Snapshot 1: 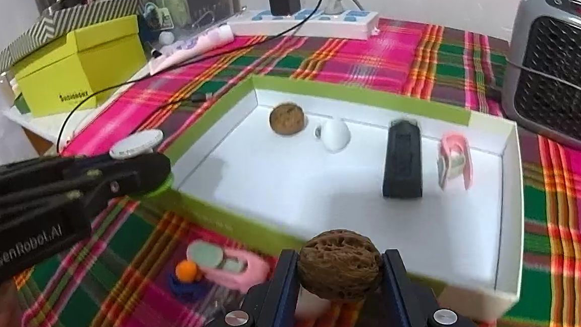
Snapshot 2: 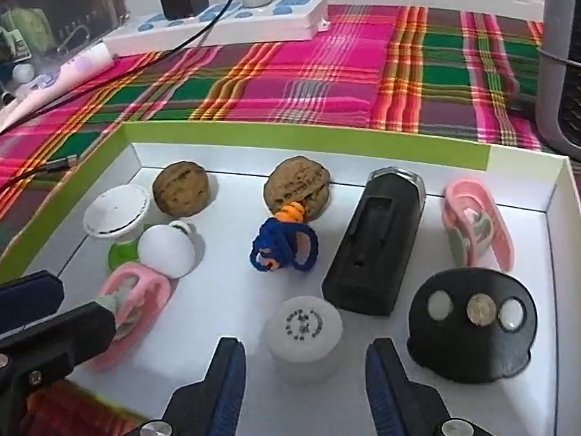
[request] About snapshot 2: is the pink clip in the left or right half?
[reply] left
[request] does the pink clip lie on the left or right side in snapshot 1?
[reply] right
